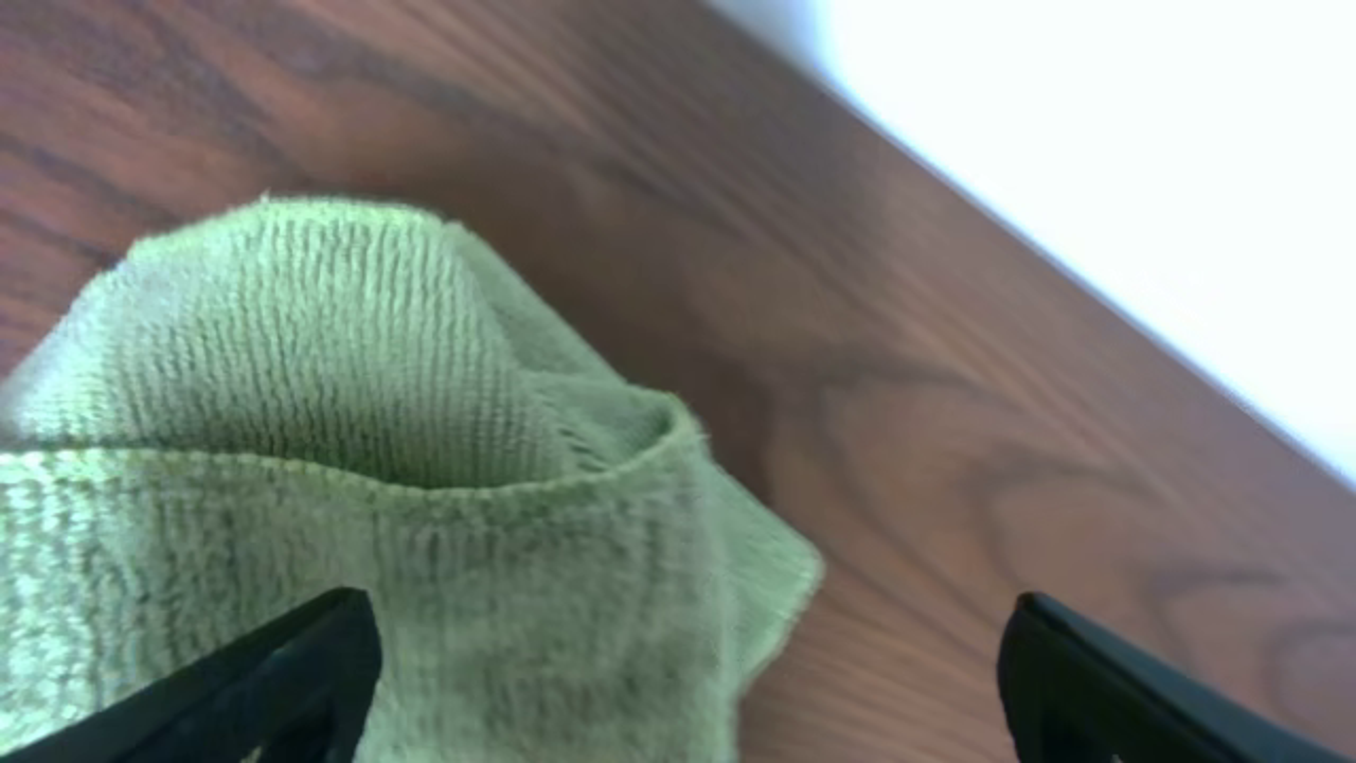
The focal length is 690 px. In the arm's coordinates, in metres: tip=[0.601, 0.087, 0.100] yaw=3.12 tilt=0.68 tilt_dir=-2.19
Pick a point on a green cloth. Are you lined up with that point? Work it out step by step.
Green cloth: at (312, 414)
Where the gripper would land, going straight down: (629, 600)
Offset right in the image ≈ -0.048 m
Offset up in the image ≈ 0.029 m
Image right, in the arm's axes = (cos(yaw), sin(yaw)) = (cos(3.12), sin(3.12)) = (-1.000, 0.022)
Image up, in the arm's axes = (-sin(yaw), cos(yaw)) = (-0.022, -1.000)
Move = offset right × image right + offset up × image up = -0.048 × (-1.000, 0.022) + 0.029 × (-0.022, -1.000) = (0.047, -0.030) m
Goal = tip + move = (0.601, 0.087) + (0.047, -0.030) = (0.648, 0.057) m
Length of the move = √(0.047² + (-0.030)²) = 0.056 m
Lined up (within 0.02 m)? 0.056 ≥ 0.02, so no
